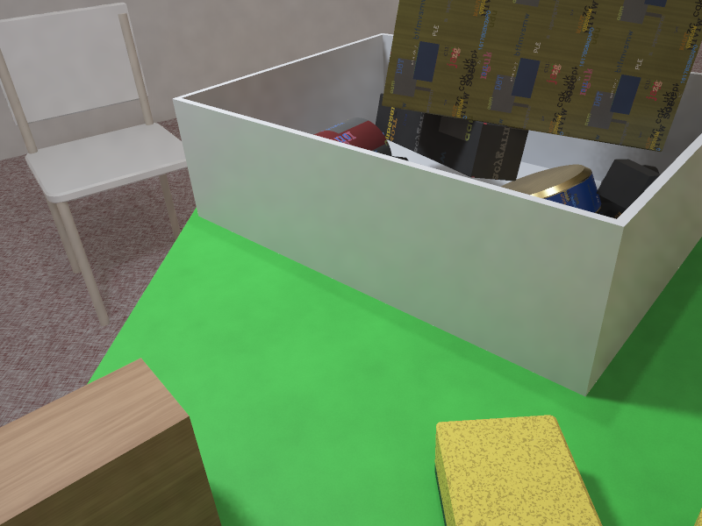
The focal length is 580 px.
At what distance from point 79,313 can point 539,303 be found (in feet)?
6.057

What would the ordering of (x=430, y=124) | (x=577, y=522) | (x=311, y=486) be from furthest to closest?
1. (x=430, y=124)
2. (x=311, y=486)
3. (x=577, y=522)

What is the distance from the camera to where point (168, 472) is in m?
0.261

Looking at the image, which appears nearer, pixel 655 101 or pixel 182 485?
pixel 182 485

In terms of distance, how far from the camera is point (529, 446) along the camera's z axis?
0.285m

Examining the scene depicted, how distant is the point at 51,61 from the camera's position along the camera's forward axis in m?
1.790

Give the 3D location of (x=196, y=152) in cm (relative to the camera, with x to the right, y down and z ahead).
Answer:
(-14.2, -10.2, 54.0)

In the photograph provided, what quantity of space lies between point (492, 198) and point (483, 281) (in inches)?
2.35

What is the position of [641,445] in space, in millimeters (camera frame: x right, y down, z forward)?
(163, 102, 327)

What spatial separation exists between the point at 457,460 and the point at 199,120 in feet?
1.211

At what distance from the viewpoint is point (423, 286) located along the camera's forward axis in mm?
414

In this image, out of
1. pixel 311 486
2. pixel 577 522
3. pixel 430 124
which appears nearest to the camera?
pixel 577 522

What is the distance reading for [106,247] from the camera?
225.2 centimetres

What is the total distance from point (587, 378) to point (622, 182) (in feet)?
0.486

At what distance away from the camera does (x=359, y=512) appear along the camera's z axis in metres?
0.302

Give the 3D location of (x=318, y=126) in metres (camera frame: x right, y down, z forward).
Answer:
(-0.038, -0.157, 0.671)

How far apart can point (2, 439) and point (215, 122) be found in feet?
1.040

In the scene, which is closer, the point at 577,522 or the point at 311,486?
the point at 577,522

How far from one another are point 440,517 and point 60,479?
0.179m

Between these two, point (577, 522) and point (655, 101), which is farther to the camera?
point (655, 101)

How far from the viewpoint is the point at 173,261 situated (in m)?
0.520

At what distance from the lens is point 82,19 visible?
5.868ft

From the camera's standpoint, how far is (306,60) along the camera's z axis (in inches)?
24.62
